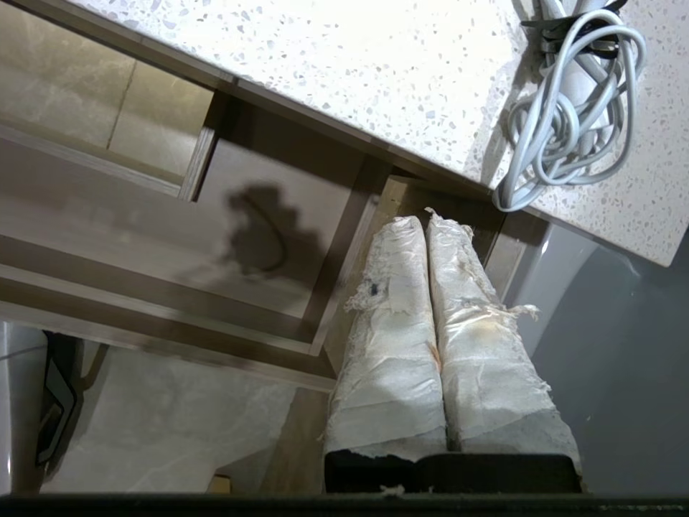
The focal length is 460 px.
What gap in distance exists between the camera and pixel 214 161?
714mm

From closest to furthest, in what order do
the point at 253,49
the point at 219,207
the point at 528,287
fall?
the point at 253,49 < the point at 528,287 < the point at 219,207

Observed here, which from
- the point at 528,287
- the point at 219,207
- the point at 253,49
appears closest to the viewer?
the point at 253,49

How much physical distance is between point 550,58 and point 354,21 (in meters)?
0.116

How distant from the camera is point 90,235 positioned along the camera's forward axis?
69.7 cm

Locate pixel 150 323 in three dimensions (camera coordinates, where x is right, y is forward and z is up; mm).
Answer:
(-254, 631, -86)

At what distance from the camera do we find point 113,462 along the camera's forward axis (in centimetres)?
103.7

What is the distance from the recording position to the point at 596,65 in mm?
243

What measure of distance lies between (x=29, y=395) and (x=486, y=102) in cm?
84.4

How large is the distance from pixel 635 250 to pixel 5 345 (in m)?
0.861

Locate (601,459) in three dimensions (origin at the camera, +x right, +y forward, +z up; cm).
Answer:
(55.9, 95.4, -43.9)

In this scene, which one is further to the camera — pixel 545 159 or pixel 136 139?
pixel 136 139

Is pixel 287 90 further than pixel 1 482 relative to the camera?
No

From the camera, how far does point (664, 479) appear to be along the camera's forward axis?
0.849m

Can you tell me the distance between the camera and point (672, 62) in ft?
0.975

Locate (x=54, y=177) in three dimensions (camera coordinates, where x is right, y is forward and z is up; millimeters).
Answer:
(-399, 671, 112)

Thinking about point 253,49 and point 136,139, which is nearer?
point 253,49

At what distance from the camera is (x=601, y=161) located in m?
0.282

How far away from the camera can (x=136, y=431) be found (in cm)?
103.7

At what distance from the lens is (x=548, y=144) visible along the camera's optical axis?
260 millimetres

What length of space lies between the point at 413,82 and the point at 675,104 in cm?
19.9

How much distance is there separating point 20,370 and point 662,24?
3.052ft
